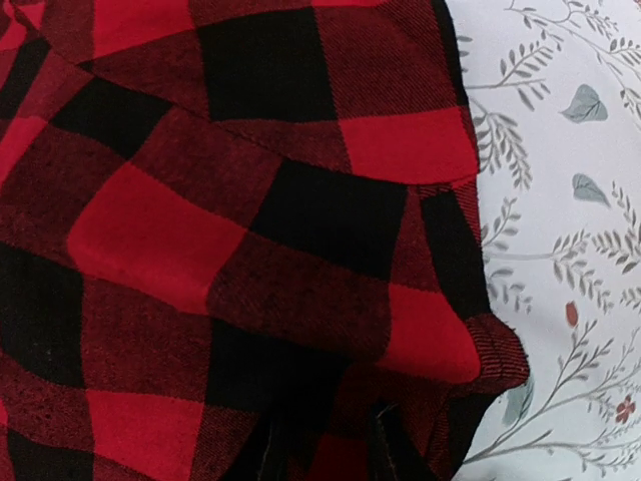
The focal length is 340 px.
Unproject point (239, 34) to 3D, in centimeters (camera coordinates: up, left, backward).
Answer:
(6.8, 2.7, -9.7)

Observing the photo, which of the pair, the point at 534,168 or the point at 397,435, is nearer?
the point at 397,435

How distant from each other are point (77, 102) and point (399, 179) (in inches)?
4.38

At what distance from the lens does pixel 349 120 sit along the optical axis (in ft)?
0.319

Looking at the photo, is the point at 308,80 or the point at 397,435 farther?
the point at 308,80

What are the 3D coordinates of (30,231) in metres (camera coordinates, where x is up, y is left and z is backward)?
(0.002, 0.095, -0.083)

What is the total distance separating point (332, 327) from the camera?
0.297 ft

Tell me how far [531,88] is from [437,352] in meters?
0.105

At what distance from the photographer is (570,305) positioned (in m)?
0.099

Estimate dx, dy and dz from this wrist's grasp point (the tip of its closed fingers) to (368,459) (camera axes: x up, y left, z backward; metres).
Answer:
(-0.013, -0.012, 0.007)

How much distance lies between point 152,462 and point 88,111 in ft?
0.388

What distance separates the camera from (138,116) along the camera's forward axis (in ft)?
0.305

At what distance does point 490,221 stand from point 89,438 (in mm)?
155

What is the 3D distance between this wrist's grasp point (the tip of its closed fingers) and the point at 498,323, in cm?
5.9

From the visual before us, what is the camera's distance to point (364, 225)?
0.095 m

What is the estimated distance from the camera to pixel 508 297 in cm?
9.9

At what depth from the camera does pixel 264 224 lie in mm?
95

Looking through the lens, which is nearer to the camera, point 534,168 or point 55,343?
point 55,343

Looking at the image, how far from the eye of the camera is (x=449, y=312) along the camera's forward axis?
3.56 inches

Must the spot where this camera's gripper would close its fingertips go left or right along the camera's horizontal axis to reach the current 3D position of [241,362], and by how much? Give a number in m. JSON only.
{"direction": "left", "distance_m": 0.024}

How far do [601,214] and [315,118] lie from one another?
0.378 ft

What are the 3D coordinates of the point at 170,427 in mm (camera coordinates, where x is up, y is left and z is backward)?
(-58, 47, -87)

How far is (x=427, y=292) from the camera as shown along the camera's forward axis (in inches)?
3.62

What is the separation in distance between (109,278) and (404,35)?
12.2cm

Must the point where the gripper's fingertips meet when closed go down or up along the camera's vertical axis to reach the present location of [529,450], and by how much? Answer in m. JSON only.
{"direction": "down", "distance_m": 0.027}
